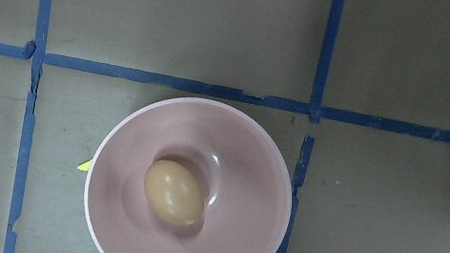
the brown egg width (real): 4 centimetres
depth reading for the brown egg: 35 centimetres
